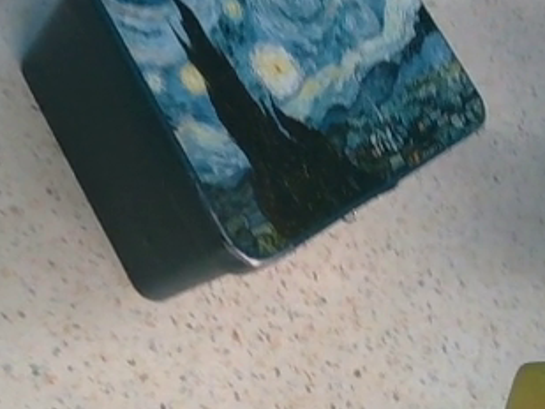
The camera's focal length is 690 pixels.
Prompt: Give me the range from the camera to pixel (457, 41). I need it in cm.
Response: 48.9 centimetres

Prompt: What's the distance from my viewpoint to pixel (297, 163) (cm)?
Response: 25.5 centimetres

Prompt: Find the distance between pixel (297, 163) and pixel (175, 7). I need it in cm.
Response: 7.2 centimetres

